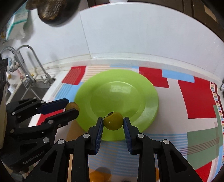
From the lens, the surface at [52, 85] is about 31.9 centimetres away.
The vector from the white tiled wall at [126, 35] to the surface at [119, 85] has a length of 16.5 centimetres.
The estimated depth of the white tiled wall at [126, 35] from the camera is 22.1 centimetres.
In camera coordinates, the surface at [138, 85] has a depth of 23.5 centimetres.
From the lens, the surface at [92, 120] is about 18.7 centimetres away.
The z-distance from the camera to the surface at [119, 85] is 25.0 centimetres.
